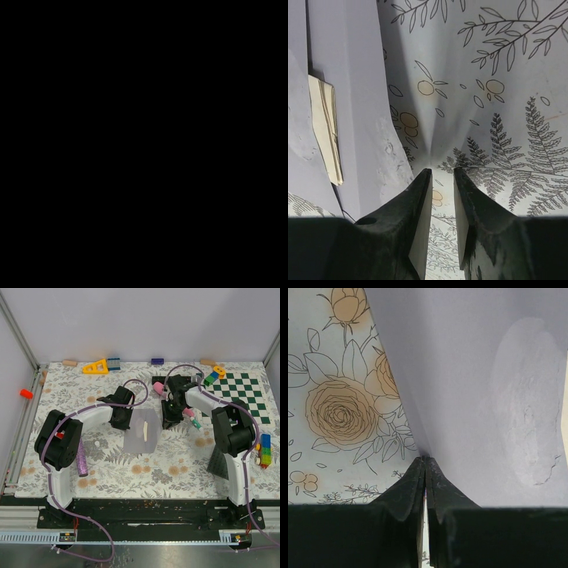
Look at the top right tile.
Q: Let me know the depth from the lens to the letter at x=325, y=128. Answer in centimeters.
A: 16.9 cm
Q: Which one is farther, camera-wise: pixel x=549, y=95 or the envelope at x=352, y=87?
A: The envelope at x=352, y=87
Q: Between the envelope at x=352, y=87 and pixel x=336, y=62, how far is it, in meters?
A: 0.015 m
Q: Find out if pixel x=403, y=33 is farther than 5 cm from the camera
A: Yes
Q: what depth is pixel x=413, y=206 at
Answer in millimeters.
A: 89 mm
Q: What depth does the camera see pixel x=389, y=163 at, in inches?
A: 6.6 in
